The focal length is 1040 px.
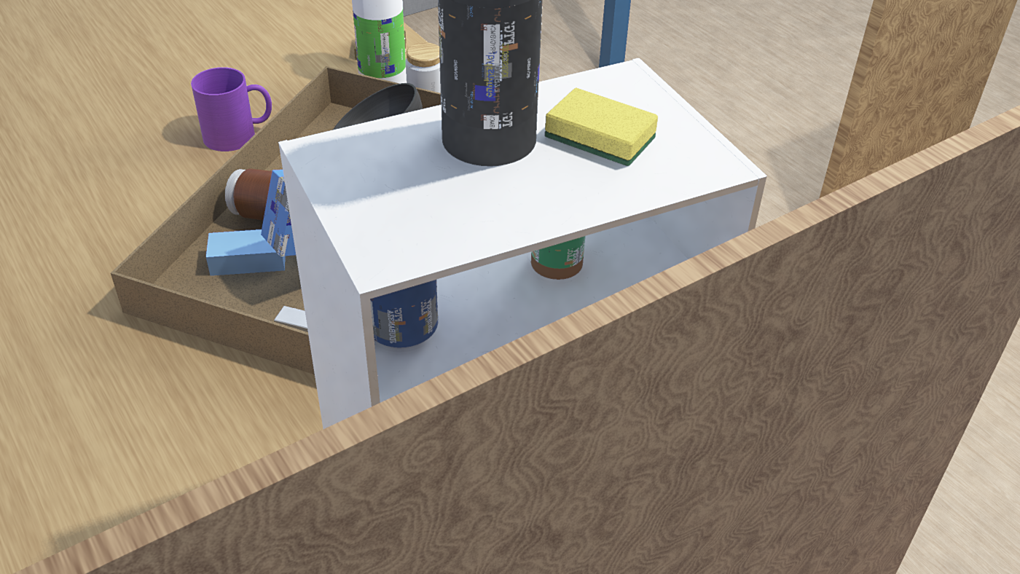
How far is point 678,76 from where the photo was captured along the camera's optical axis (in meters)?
3.374

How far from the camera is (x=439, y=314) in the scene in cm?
102.3

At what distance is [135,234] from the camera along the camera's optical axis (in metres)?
1.607

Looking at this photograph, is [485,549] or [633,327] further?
[485,549]

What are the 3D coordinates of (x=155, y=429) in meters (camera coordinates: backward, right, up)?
(-1.324, -0.450, -0.181)

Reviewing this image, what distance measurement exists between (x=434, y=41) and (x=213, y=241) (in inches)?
83.52

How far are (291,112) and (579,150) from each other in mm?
929

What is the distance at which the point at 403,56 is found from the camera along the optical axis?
189.3 cm

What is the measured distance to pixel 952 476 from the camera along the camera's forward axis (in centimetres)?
219.5

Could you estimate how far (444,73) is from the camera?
0.903 meters

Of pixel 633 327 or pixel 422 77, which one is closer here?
pixel 633 327

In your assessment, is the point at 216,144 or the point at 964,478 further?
the point at 964,478

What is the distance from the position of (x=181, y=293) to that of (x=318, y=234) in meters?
0.569

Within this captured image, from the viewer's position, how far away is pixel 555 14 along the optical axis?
366.3 centimetres

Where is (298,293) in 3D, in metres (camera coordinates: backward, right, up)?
(-1.512, -0.307, -0.009)

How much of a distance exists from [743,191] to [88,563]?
2.131 feet

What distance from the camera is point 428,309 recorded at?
0.966 meters
